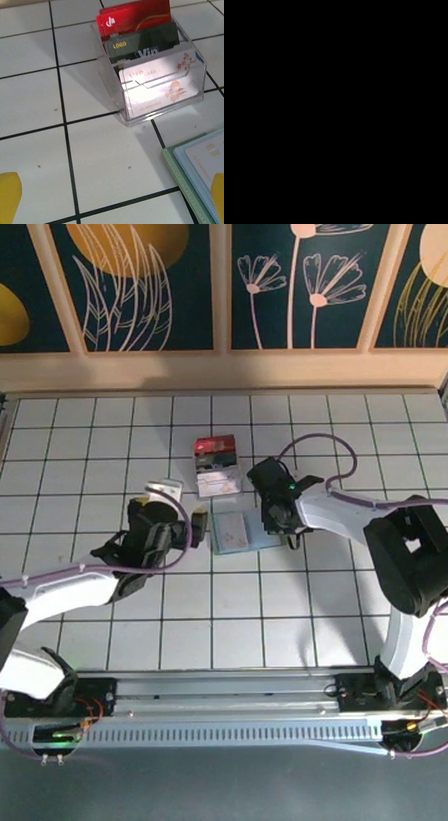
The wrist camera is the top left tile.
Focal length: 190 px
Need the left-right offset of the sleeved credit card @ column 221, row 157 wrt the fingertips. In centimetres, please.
Right: 10.4 cm.
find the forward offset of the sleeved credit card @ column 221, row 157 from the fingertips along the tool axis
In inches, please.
3.1 in.
